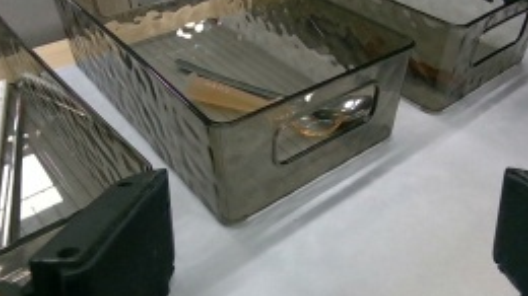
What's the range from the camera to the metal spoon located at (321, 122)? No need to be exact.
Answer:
0.33 m.
